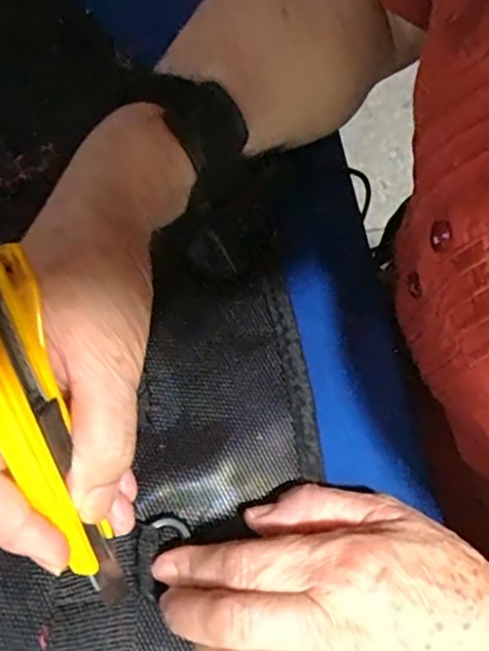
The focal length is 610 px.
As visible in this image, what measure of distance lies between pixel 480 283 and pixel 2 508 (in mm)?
188

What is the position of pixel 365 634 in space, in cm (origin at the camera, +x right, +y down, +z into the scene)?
(4.6, 11.7, 23.0)

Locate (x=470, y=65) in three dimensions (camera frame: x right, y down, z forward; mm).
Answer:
(83, -95, 234)

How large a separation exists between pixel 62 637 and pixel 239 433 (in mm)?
123

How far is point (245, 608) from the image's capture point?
0.227 meters

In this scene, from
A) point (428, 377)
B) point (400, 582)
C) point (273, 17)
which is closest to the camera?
point (400, 582)

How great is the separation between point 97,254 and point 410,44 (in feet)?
0.814

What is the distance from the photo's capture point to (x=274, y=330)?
32.2 centimetres

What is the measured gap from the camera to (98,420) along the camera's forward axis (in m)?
0.220

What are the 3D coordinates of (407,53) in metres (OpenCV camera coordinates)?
(0.095, -0.159, 0.370)

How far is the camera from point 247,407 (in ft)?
1.021

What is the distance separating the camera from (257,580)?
240 mm

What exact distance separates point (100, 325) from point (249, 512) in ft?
0.386

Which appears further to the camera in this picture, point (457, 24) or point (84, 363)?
point (457, 24)

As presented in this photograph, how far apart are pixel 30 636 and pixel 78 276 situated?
0.160m

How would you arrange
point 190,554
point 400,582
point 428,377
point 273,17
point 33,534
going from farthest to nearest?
point 428,377 > point 273,17 > point 190,554 > point 400,582 > point 33,534

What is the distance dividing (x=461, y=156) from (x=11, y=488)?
0.206 metres

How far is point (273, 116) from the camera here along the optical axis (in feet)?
1.009

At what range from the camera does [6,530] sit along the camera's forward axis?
206mm

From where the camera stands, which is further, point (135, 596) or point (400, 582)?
point (135, 596)

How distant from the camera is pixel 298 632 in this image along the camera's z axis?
0.229 meters

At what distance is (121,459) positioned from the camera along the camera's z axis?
0.222 m

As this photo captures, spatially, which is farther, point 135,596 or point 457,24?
point 135,596
